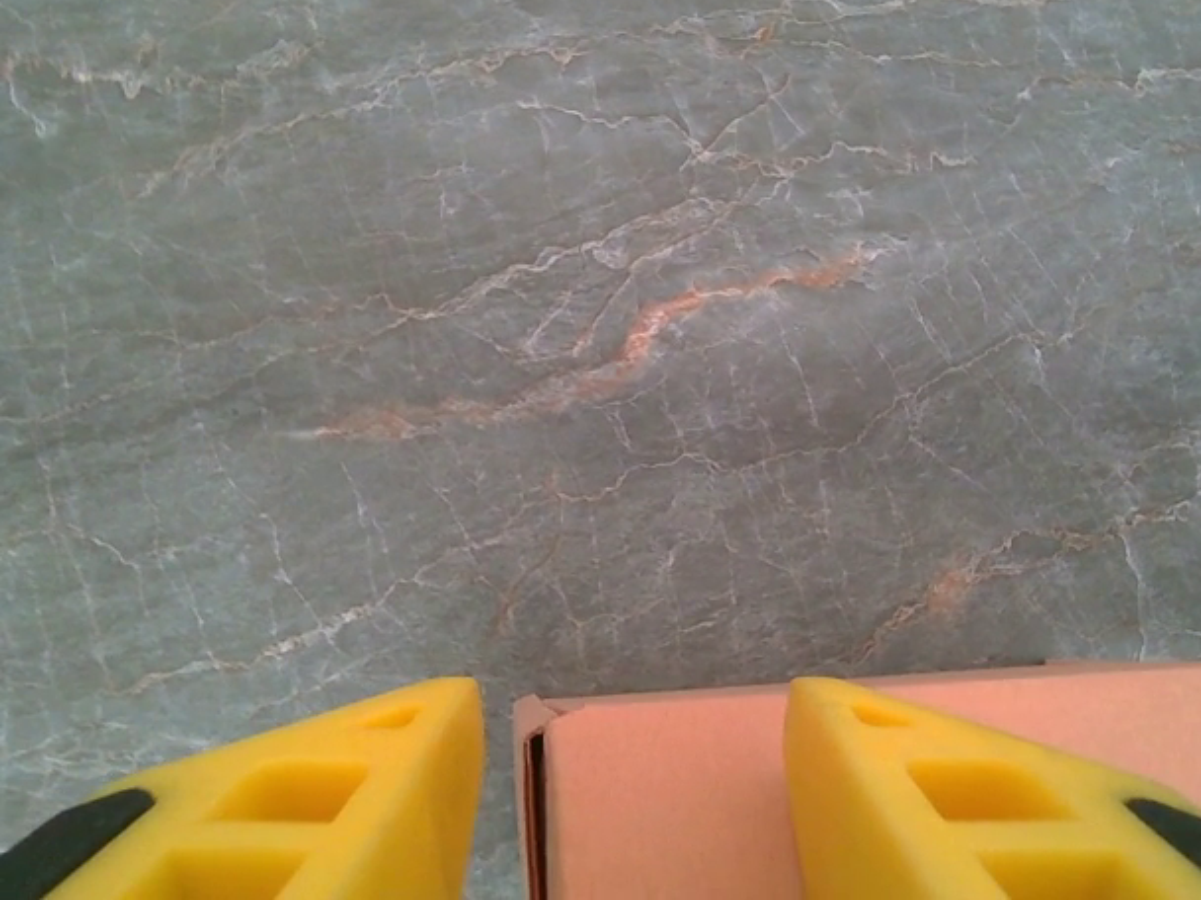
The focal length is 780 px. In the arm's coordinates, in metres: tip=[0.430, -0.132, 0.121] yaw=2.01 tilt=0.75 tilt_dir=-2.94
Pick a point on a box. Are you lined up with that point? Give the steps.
Box: pixel (652, 792)
Spot straight below the gripper: (617, 709)
Offset right in the image: about 0.004 m
Offset up in the image: about -0.010 m
Image right, in the arm's axes = (cos(yaw), sin(yaw)) = (cos(2.01), sin(2.01)) = (-0.425, 0.905)
Image up, in the arm's axes = (-sin(yaw), cos(yaw)) = (-0.905, -0.425)
Move = offset right * image right + offset up * image up = 0.004 * (-0.425, 0.905) + (-0.010) * (-0.905, -0.425) = (0.007, 0.008) m
Target = tip + move = (0.430, -0.132) + (0.007, 0.008) = (0.437, -0.124) m
Distance to move = sqrt(0.007^2 + 0.008^2) = 0.011 m
Lined up (within 0.02 m)? 0.011 < 0.02, so yes
